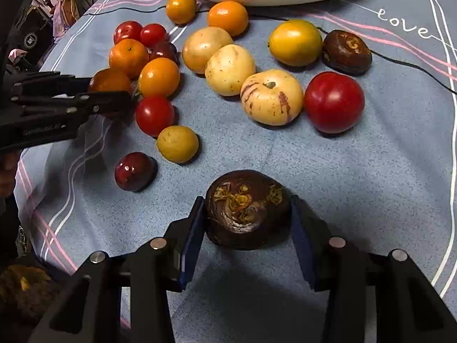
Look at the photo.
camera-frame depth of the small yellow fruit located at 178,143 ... 13.7 cm
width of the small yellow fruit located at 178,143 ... 2.8 cm
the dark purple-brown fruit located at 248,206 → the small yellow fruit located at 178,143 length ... 6.5 cm
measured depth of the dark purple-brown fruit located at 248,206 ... 10.4 cm
